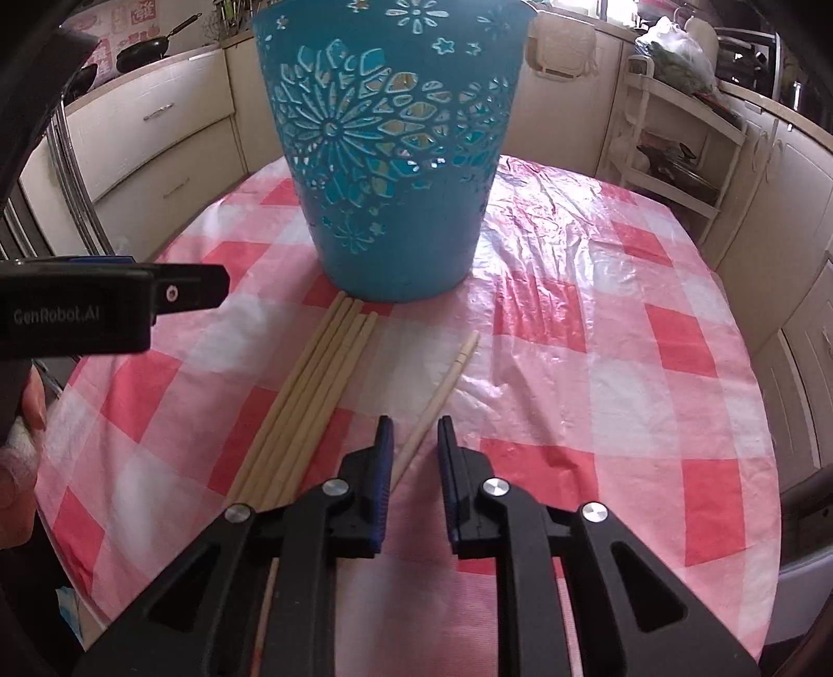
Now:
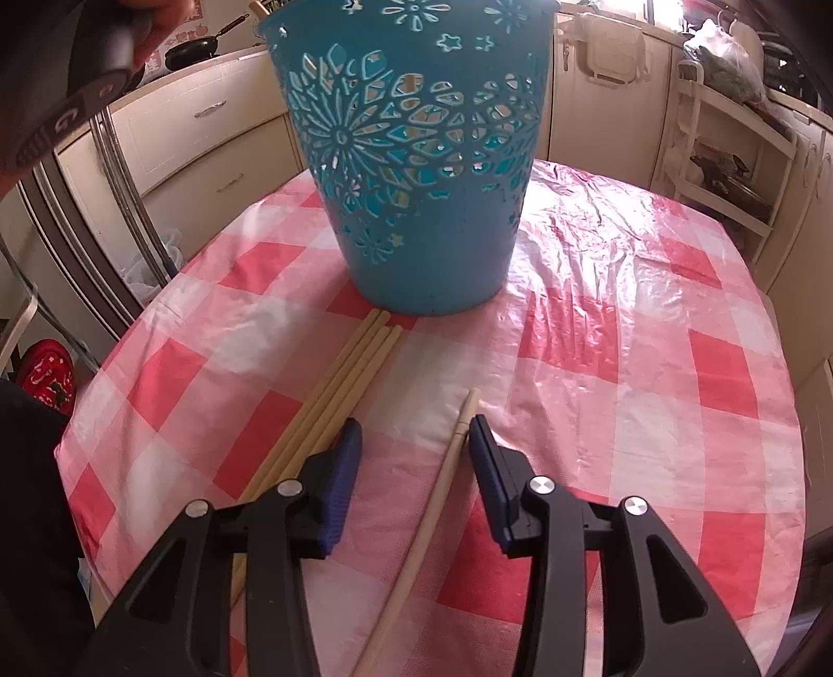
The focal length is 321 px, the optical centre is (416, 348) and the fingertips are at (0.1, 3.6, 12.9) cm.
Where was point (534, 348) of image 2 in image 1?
[507, 326]
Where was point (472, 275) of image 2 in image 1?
[445, 262]
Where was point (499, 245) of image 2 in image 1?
[469, 233]
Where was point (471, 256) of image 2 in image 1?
[446, 243]
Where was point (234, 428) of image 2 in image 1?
[221, 430]
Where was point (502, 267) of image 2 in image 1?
[470, 253]
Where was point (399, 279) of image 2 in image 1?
[376, 267]
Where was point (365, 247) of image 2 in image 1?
[344, 237]
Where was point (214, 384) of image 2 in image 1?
[194, 386]
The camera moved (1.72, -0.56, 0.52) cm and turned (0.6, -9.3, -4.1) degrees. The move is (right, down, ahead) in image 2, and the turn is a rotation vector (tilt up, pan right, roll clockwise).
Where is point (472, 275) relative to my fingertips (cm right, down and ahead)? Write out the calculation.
Match in image 1: (445, 262)
Lens distortion: small
Corrected for the turn = (445, 262) rotated by (-0.6, 9.3, 4.1) degrees = (505, 267)
Disparity in x = 505 − 472 = 33 px
Pixels from centre = 505 − 416 = 89 px
Depth = (focal length × move right − pixels from centre × move ahead) / disparity = (321 × 1.72 − 89 × 0.52) / 33 = (552.12 − 46.28) / 33 = 505.84 / 33 = 15.3 cm
Right of the camera ≈ 2.8 cm
Down from the camera ≈ -3.6 cm
Offset = (right, down, depth) − fingertips = (2.8, -3.6, 15.3) − (0.1, 3.6, 12.9) = (2.7, -7.2, 2.4) cm
Would the fingertips close on that exact spot? no
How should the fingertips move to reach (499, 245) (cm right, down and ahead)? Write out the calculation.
Match in image 1: (469, 233)
Lens distortion: small
Corrected for the turn = (469, 233) rotated by (-0.6, 9.3, 4.1) degrees = (533, 238)
Disparity in x = 533 − 499 = 34 px
Pixels from centre = 533 − 416 = 117 px
Depth = (focal length × move right − pixels from centre × move ahead) / disparity = (321 × 1.72 − 117 × 0.52) / 34 = (552.12 − 60.84) / 34 = 491.28 / 34 = 14.4 cm
Right of the camera ≈ 3.9 cm
Down from the camera ≈ -4.9 cm
Offset = (right, down, depth) − fingertips = (3.9, -4.9, 14.4) − (0.1, 3.6, 12.9) = (3.8, -8.5, 1.5) cm
Would the fingertips close on that exact spot? no
